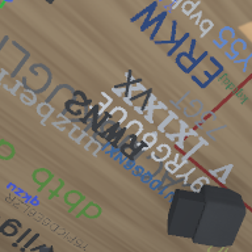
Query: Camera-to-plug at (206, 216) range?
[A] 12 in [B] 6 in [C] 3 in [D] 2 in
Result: B
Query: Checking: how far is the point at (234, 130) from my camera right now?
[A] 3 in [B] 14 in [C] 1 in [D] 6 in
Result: D
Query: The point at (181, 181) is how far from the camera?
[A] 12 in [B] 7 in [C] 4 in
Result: B
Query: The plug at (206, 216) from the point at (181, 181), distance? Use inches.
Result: 1 in.
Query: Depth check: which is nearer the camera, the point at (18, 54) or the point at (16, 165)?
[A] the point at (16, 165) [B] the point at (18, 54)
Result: B
